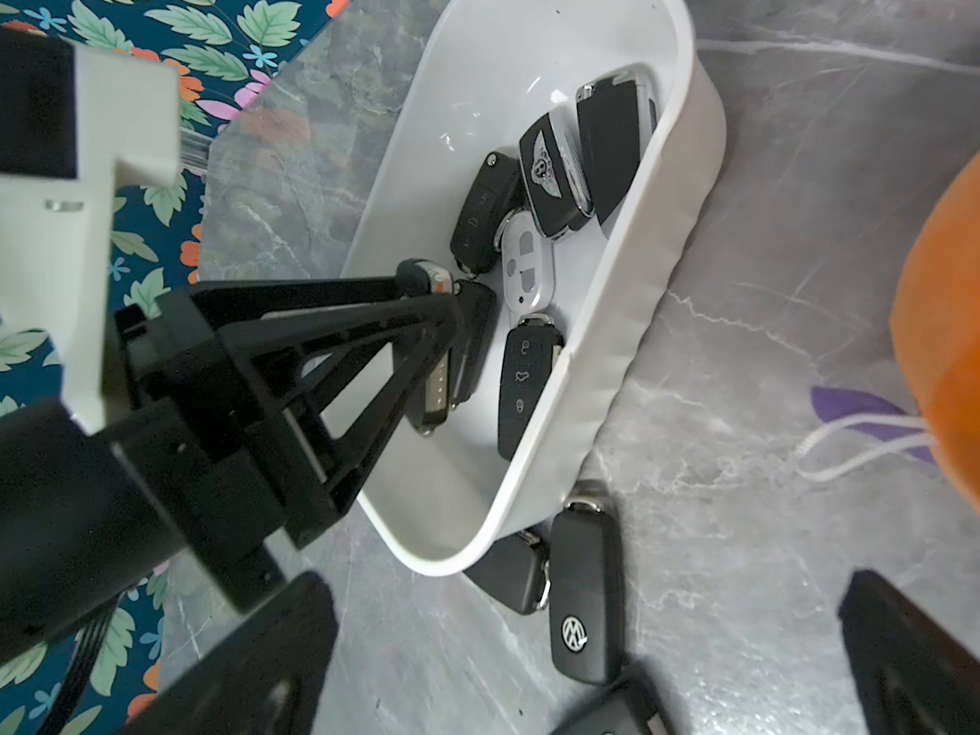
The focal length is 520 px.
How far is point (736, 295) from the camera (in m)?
0.218
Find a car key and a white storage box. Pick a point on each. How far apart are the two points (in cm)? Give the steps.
Car key: at (582, 536), depth ~ 23.1 cm
White storage box: at (546, 21), depth ~ 26.5 cm
Difference in the image plane ~ 23.0 cm
Depth difference = 26.5 - 23.1 = 3.4 cm
Distance = sqrt(difference in the image plane**2 + depth difference**2) = sqrt(23.0**2 + 3.4**2) = 23.2 cm
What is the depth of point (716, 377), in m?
0.219
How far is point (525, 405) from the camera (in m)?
0.253
